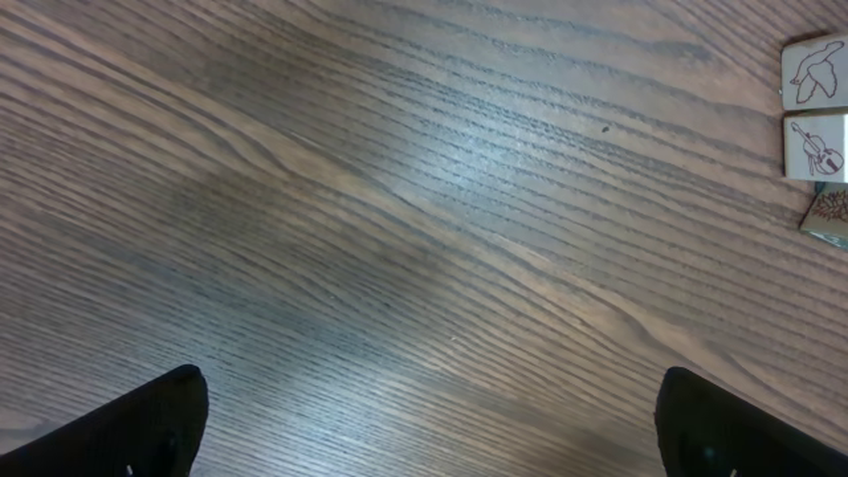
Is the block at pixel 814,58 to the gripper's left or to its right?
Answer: Right, that's it.
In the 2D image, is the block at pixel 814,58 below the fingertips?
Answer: No.
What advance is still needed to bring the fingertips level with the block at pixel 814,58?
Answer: 132 mm forward.
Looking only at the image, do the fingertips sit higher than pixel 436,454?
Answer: Yes.
